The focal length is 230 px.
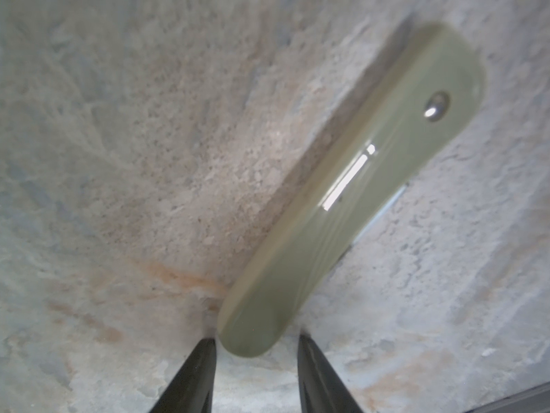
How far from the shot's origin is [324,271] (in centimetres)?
7.2

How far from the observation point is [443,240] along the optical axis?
7.3 cm

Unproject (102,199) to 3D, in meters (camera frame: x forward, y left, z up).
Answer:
(0.062, 0.049, 0.002)

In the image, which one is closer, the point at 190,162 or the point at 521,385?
the point at 190,162

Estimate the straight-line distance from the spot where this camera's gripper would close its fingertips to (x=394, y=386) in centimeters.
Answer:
6.0

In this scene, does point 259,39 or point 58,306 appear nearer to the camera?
point 259,39

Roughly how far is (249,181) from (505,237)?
7.8 cm

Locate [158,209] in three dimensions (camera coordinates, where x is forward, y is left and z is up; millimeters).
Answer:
(64, 34, -1)

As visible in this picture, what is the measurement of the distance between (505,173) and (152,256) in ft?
0.334

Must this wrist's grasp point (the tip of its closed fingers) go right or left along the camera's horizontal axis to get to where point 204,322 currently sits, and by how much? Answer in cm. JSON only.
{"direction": "left", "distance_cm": 1.8}

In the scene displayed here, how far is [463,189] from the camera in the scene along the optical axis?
67 millimetres

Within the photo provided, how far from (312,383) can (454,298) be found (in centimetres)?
5.5

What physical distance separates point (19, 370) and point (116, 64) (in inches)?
4.94

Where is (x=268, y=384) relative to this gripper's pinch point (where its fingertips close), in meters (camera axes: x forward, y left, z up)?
(-0.001, -0.004, -0.014)

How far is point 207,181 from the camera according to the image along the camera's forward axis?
0.203ft

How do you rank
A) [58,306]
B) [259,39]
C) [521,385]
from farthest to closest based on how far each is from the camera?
[521,385] > [58,306] > [259,39]

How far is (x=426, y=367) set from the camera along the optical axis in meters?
0.096

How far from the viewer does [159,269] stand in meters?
0.071

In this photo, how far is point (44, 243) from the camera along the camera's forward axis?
0.066m

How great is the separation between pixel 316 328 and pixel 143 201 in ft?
0.228

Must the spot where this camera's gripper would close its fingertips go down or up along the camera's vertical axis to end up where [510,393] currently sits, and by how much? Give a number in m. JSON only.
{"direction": "down", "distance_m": 0.021}

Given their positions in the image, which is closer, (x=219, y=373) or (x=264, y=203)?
(x=264, y=203)

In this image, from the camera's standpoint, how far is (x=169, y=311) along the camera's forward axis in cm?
7.7

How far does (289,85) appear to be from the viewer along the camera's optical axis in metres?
0.055

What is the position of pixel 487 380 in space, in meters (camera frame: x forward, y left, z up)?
(0.100, -0.088, -0.068)

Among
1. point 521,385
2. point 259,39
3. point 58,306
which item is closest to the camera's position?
point 259,39

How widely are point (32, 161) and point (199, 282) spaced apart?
5.5 cm
